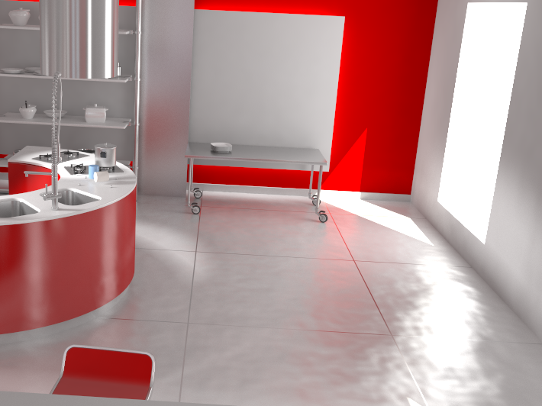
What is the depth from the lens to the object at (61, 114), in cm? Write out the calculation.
Edges: (44, 113), (67, 112)
True size parallel to the image plane ≈ 26.6 cm
Size in pixels = √((67 - 44)² + (113 - 112)²) = 23 px
Focal length ≈ 680 px
Depth = focal length × true size / size in pixels = 680 × 26.6 / 23 = 786.4 cm
